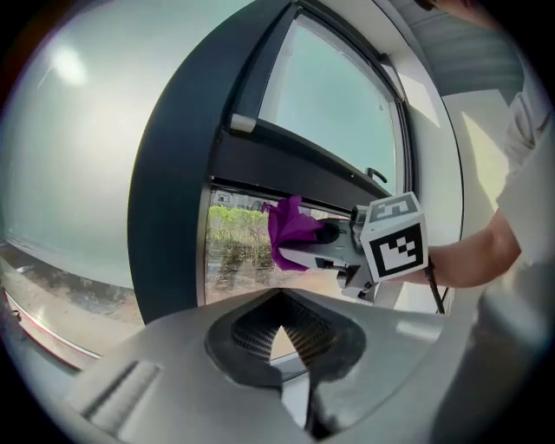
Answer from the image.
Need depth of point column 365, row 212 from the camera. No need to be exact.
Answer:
about 159 millimeters
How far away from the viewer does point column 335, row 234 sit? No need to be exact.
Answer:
about 178 millimeters
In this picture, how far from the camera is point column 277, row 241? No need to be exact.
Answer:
about 184 millimeters
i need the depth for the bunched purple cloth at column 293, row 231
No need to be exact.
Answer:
about 177 millimeters
